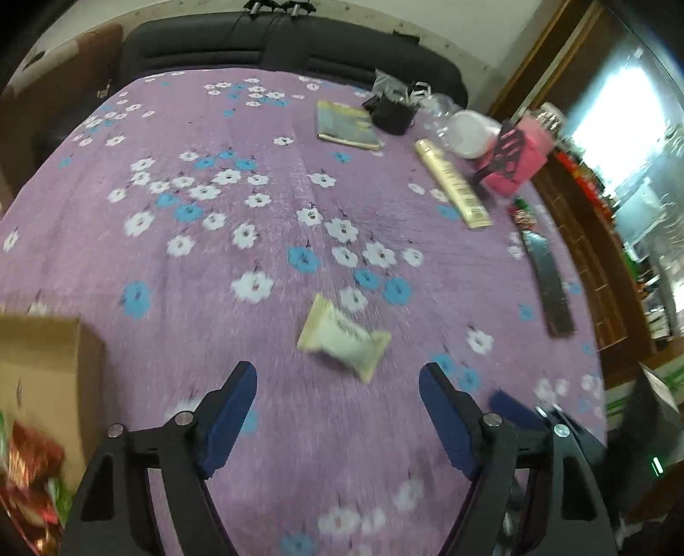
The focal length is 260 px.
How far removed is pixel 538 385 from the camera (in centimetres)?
20.4

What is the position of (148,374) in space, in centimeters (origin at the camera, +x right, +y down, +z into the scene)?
(-11.3, 4.7, 12.3)

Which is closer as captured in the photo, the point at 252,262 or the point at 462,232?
the point at 252,262

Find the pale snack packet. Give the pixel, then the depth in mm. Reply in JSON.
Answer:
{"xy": [342, 336], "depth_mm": 152}

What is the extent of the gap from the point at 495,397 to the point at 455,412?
0.14 m

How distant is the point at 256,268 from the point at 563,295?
39.3 cm

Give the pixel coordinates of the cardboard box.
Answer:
(43, 355)

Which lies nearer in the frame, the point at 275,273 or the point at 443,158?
the point at 275,273

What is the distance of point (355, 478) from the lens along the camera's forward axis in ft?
0.43

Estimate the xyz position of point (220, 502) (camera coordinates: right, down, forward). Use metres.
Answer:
(-0.067, 0.118, 0.103)

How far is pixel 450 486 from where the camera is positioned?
0.14 meters

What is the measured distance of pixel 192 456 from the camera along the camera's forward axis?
52 millimetres

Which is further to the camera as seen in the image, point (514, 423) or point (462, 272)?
point (462, 272)

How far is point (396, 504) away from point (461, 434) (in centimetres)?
10.9

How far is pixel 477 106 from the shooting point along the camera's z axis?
1172mm

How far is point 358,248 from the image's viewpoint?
0.21 meters

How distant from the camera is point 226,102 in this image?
0.867ft

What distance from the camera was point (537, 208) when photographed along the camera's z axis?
1.209ft

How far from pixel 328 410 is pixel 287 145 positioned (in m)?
0.25
